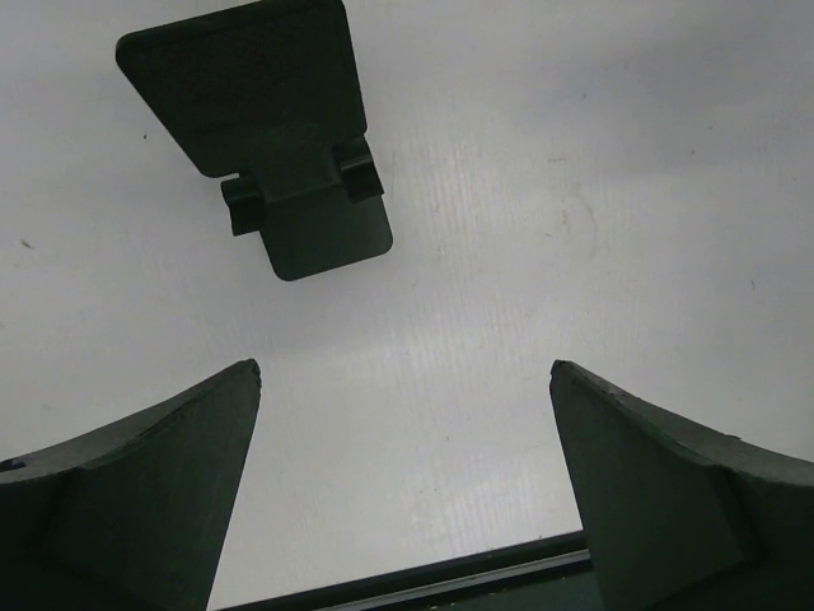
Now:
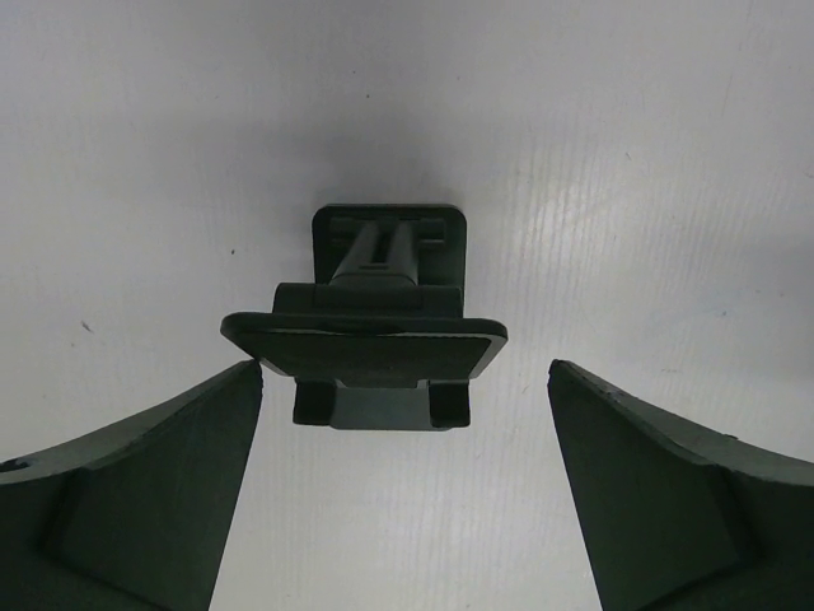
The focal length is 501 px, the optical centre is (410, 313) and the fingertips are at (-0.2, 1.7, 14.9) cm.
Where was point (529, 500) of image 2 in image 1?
[472, 315]
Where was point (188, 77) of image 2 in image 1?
out of view
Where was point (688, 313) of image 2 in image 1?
[558, 97]
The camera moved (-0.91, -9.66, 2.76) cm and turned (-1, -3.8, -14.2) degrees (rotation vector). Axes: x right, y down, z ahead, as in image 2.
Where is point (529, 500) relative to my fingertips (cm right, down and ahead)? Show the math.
In image 1: (472, 315)
Lens distortion: small
Corrected for the turn = (472, 315) rotated by (1, 3.8, 14.2) degrees = (504, 326)
Parallax in y = 326 - 500 = -174 px
Pixels from centre = 326 - 313 = 13 px
Depth = (focal length * move down - pixels from centre * move ahead) / parallax = (501 * (-9.66) - 13 * 2.76) / (-174) = (-4839.66 - 35.88) / (-174) = -4875.54 / (-174) = 28.0 cm
Right of the camera = (x - centre x) * depth / focal length = (529 - 410) * 28.0 / 501 = 6.7 cm
Down from the camera = (y - centre y) * depth / focal length = (500 - 313) * 28.0 / 501 = 10.5 cm
From the fingertips = (right, down, depth) - fingertips = (6.7, 10.5, 28.0) - (-0.2, 1.7, 14.9) = (6.9, 8.8, 13.1) cm
Between the fingers? no
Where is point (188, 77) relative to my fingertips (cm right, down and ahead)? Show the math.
In image 1: out of view, so can't triangulate
Depth by eye ~ 21.1 cm
Right of the camera ~ -9.4 cm
Down from the camera ~ -10.1 cm
From the fingertips = (right, down, depth) - fingertips = (-9.4, -10.1, 21.1) - (-0.2, 1.7, 14.9) = (-9.2, -11.8, 6.2) cm
Between the fingers? no
